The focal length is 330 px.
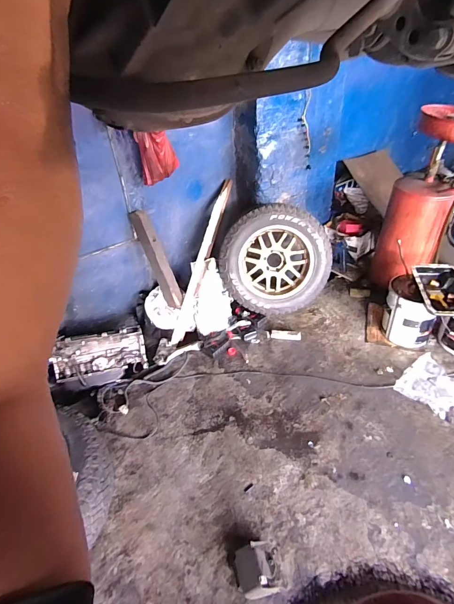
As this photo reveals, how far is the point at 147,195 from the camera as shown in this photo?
205.2cm

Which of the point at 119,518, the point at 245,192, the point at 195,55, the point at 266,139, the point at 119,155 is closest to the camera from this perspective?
the point at 195,55

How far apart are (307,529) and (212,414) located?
66.0 cm

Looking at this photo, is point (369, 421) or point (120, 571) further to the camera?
point (369, 421)

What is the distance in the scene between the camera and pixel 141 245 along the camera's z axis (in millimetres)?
2148

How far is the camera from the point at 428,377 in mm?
1735

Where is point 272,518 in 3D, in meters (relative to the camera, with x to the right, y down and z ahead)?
(0.184, 0.866, 1.353)

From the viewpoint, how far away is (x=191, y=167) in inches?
85.04

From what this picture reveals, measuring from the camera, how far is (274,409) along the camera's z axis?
1736 mm

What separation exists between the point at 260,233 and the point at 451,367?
1.35 meters

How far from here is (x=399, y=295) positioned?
1.88 meters

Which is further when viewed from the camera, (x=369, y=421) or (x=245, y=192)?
(x=245, y=192)

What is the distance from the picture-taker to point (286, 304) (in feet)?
7.26

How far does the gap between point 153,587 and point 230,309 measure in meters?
1.53

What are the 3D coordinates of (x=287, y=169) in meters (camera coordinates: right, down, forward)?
(0.410, -0.896, 2.193)

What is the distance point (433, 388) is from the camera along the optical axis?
169.1 centimetres

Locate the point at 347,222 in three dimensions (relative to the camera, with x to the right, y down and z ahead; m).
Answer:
(1.001, -0.664, 2.713)

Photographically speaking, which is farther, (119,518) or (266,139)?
(266,139)

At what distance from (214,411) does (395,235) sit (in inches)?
60.78

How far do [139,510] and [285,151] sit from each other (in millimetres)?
2138

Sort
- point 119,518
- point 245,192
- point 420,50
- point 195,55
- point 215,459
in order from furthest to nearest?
point 245,192
point 215,459
point 119,518
point 420,50
point 195,55

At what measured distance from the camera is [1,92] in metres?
0.13

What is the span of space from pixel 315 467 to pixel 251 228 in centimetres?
137.2
